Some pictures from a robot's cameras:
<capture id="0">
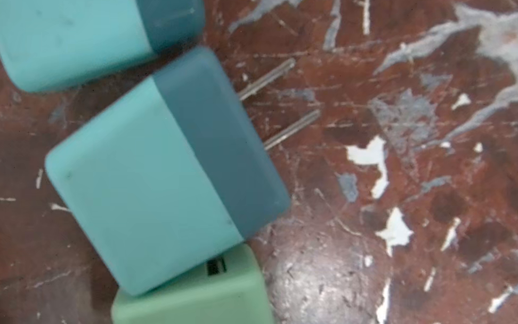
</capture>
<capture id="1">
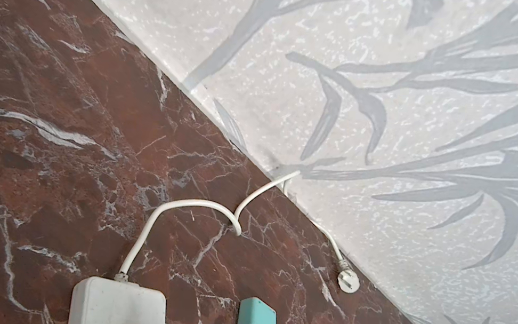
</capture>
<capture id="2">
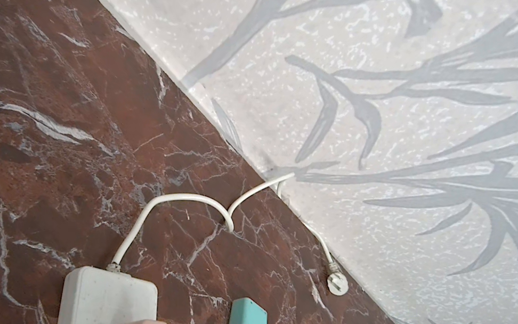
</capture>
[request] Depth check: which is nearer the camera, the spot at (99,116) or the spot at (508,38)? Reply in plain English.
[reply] In the comparison between the spot at (99,116) and the spot at (508,38), the closer to the camera is the spot at (99,116).
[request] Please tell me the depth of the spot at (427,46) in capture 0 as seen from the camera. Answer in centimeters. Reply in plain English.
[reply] The z-distance from the camera to the spot at (427,46) in capture 0 is 11.3 centimetres.
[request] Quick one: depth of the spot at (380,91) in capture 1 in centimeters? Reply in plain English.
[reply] Measured from the camera, the spot at (380,91) in capture 1 is 53.1 centimetres away.
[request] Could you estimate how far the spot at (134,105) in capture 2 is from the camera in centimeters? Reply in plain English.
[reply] The camera is separated from the spot at (134,105) in capture 2 by 40.8 centimetres.
